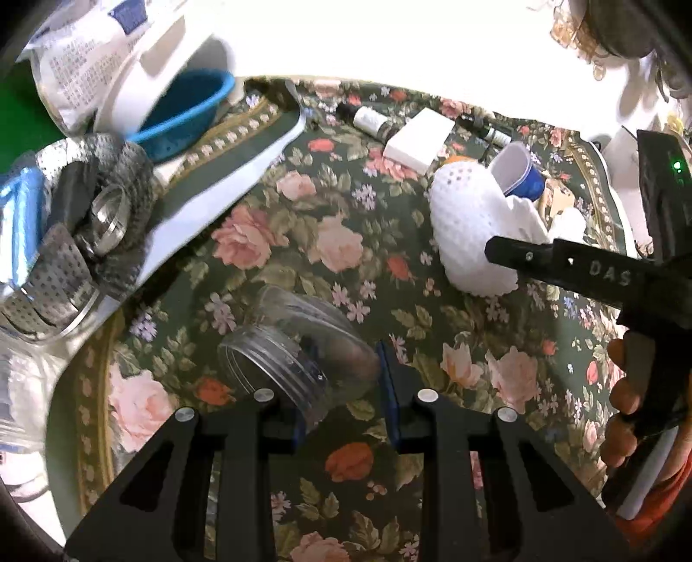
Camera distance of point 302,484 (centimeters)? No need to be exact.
11

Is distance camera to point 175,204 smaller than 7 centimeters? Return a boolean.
false

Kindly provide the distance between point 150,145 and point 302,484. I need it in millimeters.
272

